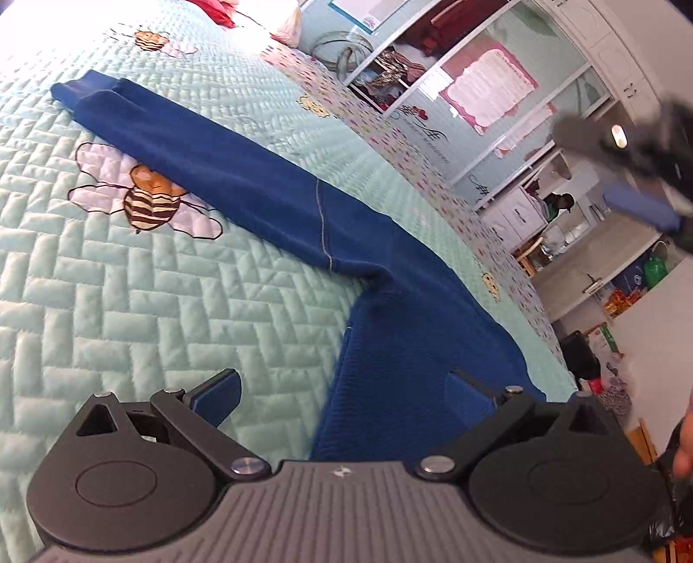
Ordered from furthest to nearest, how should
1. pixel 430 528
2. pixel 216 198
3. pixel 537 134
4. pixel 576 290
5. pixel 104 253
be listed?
pixel 576 290 → pixel 537 134 → pixel 216 198 → pixel 104 253 → pixel 430 528

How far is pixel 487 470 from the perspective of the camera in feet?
0.184

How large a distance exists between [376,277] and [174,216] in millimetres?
189

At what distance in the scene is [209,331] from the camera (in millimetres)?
169

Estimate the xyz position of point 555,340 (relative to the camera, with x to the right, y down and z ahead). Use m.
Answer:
(0.864, 0.187, 1.078)

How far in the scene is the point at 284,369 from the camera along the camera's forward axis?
0.191 m

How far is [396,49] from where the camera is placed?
5.992 feet

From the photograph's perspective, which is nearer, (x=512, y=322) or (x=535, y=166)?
(x=512, y=322)

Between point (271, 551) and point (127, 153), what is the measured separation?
0.258 metres

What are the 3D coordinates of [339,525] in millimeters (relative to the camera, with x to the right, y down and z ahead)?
(0, 42, 48)

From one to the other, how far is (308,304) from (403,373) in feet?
0.312

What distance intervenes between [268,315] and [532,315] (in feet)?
3.447

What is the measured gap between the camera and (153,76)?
0.267 meters

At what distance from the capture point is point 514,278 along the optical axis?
110.8 centimetres

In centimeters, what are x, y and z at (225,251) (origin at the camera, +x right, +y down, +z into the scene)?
(-8.0, -3.0, 21.3)

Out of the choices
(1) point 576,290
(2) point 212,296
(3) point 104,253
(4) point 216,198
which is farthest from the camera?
(1) point 576,290

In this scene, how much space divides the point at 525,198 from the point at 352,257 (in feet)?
7.455

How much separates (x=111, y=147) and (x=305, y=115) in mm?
419

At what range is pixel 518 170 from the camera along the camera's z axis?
1.952 m

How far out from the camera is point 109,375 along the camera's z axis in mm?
111

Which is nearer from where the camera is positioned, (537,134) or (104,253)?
(104,253)

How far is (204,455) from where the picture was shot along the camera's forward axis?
66mm

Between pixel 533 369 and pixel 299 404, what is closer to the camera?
pixel 299 404
